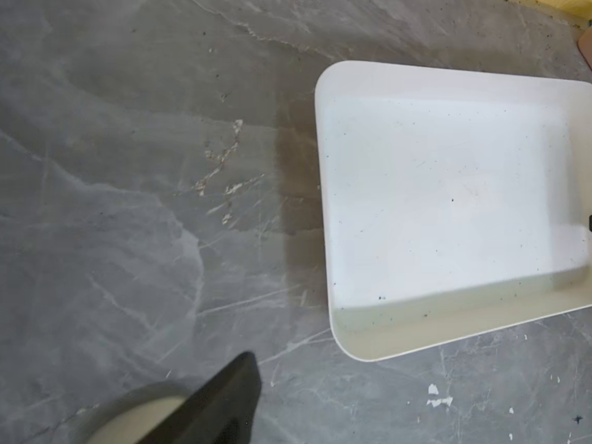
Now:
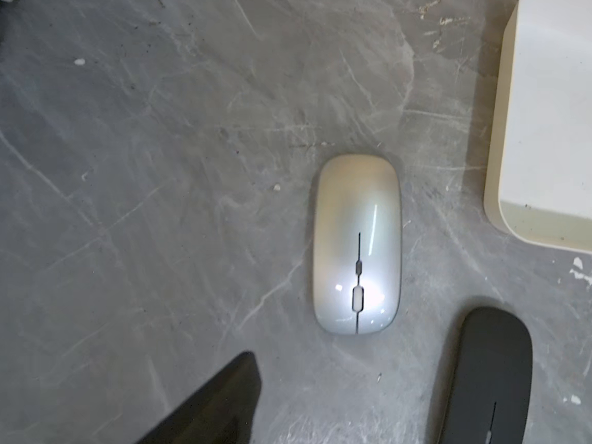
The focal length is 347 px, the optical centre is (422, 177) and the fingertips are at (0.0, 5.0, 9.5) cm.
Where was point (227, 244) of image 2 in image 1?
out of view
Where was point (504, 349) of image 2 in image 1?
out of view
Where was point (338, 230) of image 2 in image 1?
out of view
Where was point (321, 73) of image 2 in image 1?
[61, 316]
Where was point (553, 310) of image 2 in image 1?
out of view
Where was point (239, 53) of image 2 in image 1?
out of view
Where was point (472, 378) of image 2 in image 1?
out of view
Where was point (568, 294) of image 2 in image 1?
[430, 428]
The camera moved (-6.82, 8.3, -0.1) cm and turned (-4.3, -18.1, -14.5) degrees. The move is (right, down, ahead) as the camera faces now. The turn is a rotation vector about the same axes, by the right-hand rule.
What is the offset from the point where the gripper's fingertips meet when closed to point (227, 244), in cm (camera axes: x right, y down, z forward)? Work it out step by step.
Same point in image 1: out of view, so can't triangulate
Depth by eye: about 22.2 cm
Right of the camera: about -12.5 cm
Down from the camera: about 4.0 cm
From the fingertips = (right, down, depth) - fingertips = (-12.5, 4.0, 22.2) - (0.0, 5.0, 9.5) = (-12.5, -1.0, 12.7) cm
Between the fingers? no
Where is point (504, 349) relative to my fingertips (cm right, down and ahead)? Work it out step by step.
Same point in image 1: out of view, so can't triangulate
Depth by eye: about 24.7 cm
Right of the camera: about 5.9 cm
Down from the camera: about 11.5 cm
From the fingertips = (right, down, depth) - fingertips = (5.9, 11.5, 24.7) - (0.0, 5.0, 9.5) = (5.9, 6.5, 15.2) cm
Between the fingers? no
